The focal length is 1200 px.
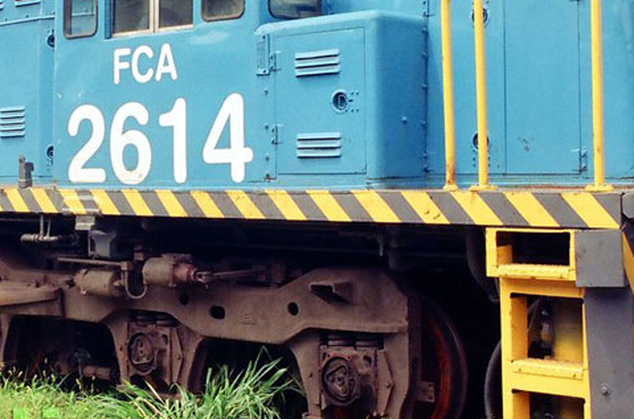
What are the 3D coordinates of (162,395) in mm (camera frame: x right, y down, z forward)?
(-1011, 1212, 7860)

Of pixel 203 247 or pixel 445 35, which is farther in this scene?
pixel 203 247

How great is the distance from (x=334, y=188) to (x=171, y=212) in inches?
44.0

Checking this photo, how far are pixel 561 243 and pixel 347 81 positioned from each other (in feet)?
4.54

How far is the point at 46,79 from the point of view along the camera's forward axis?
8.42 metres

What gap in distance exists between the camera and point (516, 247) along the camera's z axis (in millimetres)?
6267

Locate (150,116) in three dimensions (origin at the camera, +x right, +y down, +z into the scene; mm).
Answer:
(-1030, -571, 7342)

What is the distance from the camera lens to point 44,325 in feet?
30.0

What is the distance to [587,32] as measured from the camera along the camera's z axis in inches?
245

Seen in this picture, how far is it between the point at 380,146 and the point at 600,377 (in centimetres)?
160

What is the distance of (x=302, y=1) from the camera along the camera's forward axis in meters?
6.98

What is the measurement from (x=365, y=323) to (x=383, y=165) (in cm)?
99

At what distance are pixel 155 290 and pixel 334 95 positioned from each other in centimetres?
216

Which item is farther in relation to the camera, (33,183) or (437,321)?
(33,183)

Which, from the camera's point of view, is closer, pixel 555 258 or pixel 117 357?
pixel 555 258

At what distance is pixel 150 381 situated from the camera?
26.7ft

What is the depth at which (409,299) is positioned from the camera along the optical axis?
6.81 metres

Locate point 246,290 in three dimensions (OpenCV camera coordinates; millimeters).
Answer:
(-436, 496, 7452)

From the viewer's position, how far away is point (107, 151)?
761 cm

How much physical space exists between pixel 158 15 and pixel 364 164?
1765 millimetres

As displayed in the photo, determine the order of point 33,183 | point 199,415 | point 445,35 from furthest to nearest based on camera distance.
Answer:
point 33,183
point 199,415
point 445,35

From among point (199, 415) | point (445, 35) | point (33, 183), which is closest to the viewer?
point (445, 35)

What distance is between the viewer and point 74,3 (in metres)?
7.76
